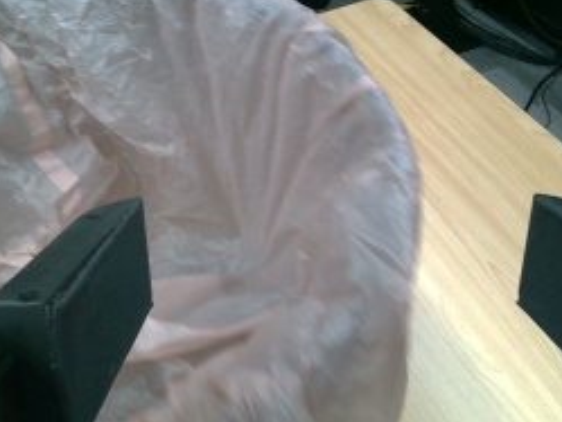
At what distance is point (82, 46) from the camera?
0.758ft

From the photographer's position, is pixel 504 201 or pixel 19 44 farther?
pixel 504 201

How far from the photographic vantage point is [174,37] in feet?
0.780

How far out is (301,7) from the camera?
0.680ft

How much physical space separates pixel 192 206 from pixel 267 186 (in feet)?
0.172

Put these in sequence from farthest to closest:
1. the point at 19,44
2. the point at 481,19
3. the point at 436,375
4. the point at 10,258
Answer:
the point at 481,19 → the point at 436,375 → the point at 10,258 → the point at 19,44

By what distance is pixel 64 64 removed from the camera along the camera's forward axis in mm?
231

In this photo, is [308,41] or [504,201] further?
[504,201]

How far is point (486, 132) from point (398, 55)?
160 millimetres

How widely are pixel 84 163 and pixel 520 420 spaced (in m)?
0.359

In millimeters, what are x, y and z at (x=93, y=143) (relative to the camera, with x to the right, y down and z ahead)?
(-97, -35, 253)

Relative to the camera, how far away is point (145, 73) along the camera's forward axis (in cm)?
24.3

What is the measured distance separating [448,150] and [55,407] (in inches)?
20.41

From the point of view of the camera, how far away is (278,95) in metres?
0.221

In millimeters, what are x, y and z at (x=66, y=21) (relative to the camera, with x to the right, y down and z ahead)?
(-101, -89, 226)

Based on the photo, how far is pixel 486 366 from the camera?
39.7 cm

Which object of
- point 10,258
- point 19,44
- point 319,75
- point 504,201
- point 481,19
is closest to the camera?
point 319,75

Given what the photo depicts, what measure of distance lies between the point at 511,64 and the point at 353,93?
1678mm

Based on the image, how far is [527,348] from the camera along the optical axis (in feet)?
1.332

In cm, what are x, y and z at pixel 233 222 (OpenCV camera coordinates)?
(-2.7, 0.6, 28.6)

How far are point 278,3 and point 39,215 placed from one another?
0.506 ft

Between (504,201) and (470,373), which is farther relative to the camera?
(504,201)

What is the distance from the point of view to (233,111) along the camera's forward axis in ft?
0.803
